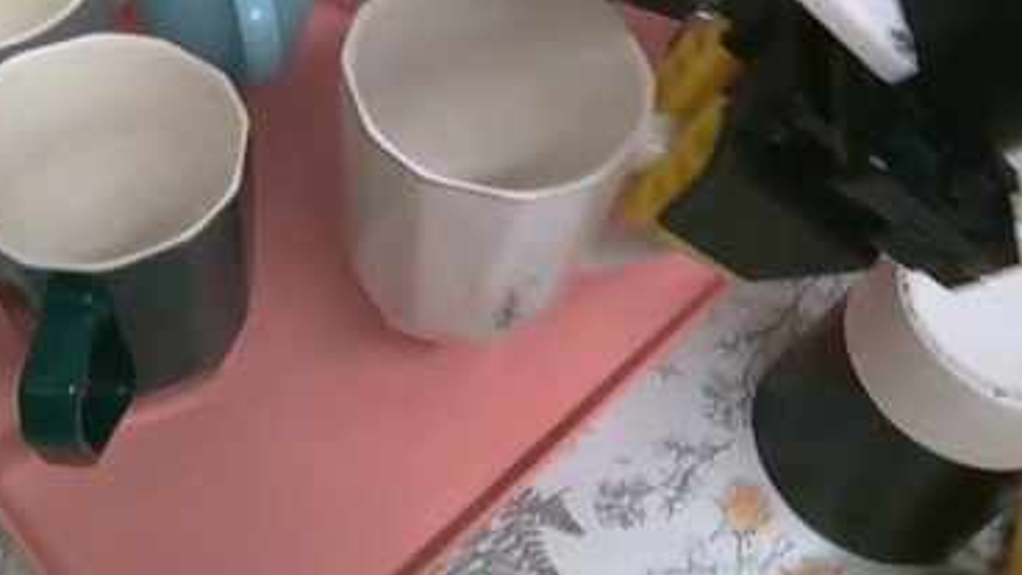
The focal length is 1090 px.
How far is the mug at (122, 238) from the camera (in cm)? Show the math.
True size ~ 11.3 cm
Edge pixels: (58, 44), (171, 384)
Size in pixels = sqrt((171 - 58)**2 + (384 - 44)**2) = 358 px
Distance = focal length * true size / size in pixels = 1090 * 11.3 / 358 = 34.4 cm
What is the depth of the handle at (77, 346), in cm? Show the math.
True size ~ 5.0 cm
Edge pixels: (77, 276), (77, 465)
Size in pixels = 465 - 276 = 189 px
Distance = focal length * true size / size in pixels = 1090 * 5.0 / 189 = 28.8 cm
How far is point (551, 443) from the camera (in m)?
0.373
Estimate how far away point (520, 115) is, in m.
0.348
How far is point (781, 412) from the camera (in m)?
0.372
